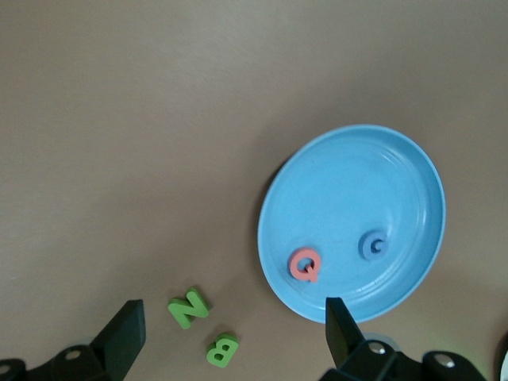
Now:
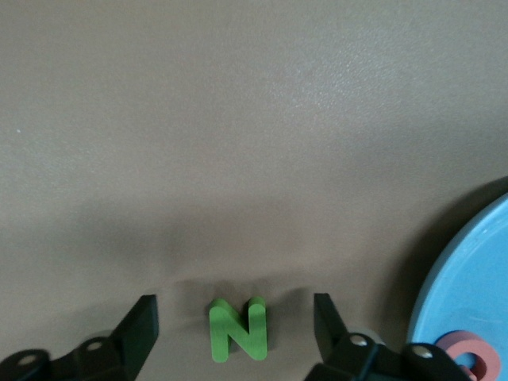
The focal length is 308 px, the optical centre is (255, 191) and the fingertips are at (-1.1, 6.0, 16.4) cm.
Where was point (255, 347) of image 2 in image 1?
[200, 311]
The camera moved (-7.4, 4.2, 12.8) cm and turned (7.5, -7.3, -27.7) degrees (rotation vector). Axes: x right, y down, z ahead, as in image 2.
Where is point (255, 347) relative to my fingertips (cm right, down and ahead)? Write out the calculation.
In image 1: (200, 311)
Lens distortion: small
Corrected for the turn = (200, 311) rotated by (-7.5, 7.3, 27.7) degrees = (176, 323)
Shift in x = 176 - 255 = -79 px
Pixels from centre = 176 - 255 = -79 px
Depth = (focal length × move right - pixels from centre × move ahead) / shift = (308 × (-7.4) - (-79) × 12.8) / (-79) = (-2279.2 - (-1011.2)) / (-79) = -1268 / (-79) = 16.1 cm
Right of the camera = (x - centre x) × depth / focal length = (255 - 255) × 16.1 / 308 = 0.0 cm
Down from the camera = (y - centre y) × depth / focal length = (347 - 191) × 16.1 / 308 = 8.2 cm
Offset = (right, down, depth) - fingertips = (0.0, 8.2, 16.1) - (-1.1, 6.0, 16.4) = (1.1, 2.2, -0.3) cm
If I closed now, would that point be between the fingertips? no
